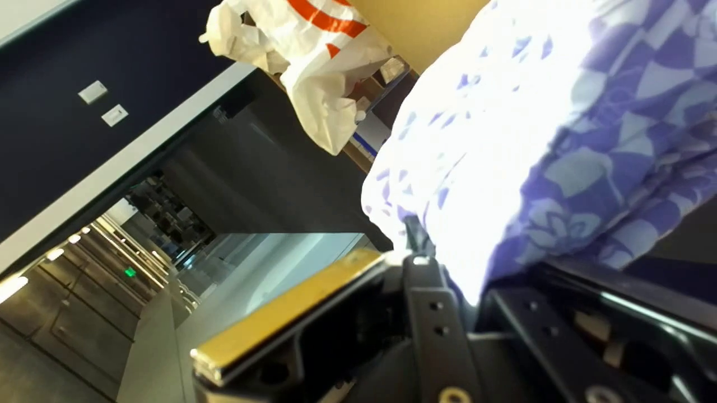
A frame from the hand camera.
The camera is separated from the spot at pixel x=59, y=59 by 1.96 metres.
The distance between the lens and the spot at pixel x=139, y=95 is 2.20 metres.
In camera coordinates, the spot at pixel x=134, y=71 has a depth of 2.15 metres.
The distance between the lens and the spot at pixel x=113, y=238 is 6.64 metres.
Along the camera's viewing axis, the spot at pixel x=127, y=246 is 6.65 metres out.
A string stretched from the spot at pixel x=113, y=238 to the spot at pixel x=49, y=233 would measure 5.16 metres.
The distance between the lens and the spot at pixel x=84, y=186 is 2.13 metres.
